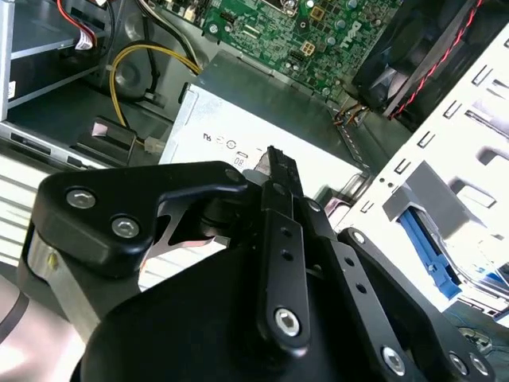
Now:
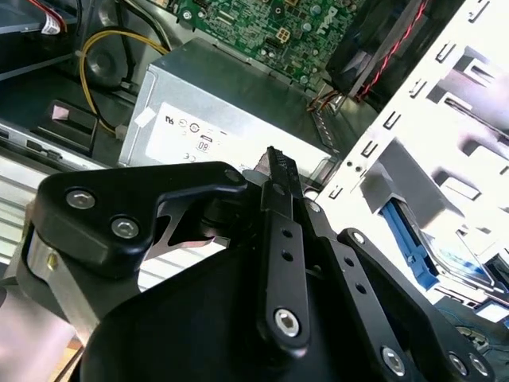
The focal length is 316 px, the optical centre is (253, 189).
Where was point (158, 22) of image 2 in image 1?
[184, 36]
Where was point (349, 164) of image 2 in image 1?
[382, 180]
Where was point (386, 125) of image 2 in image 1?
[420, 144]
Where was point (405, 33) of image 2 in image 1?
[442, 57]
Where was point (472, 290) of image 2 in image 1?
[493, 299]
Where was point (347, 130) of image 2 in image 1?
[373, 143]
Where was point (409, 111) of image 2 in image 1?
[443, 131]
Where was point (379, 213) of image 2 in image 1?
[397, 221]
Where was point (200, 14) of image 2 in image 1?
[226, 28]
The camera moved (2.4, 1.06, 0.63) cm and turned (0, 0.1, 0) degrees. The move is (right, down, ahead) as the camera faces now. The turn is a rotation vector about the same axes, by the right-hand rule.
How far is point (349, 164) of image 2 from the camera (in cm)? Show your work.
Match in image 1: (382, 180)
Lens distortion: small
With the camera's turn undone = (382, 180) rotated by (0, -0.1, 0) degrees = (381, 180)
Disparity in x = 381 - 349 = 32 px
Pixels from centre = 381 - 253 = 128 px
Depth = (focal length · move right - pixels from centre · move ahead) / disparity = (316 · 2.4 - 128 · 0.63) / 32 = (758.4 - 80.64) / 32 = 677.76 / 32 = 21.2 cm
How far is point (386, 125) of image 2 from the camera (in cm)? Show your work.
Match in image 1: (420, 144)
Lens distortion: small
With the camera's turn undone = (420, 144) rotated by (0, -0.1, 0) degrees = (419, 144)
Disparity in x = 419 - 386 = 33 px
Pixels from centre = 419 - 253 = 166 px
Depth = (focal length · move right - pixels from centre · move ahead) / disparity = (316 · 2.4 - 166 · 0.63) / 33 = (758.4 - 104.58) / 33 = 653.82 / 33 = 19.8 cm
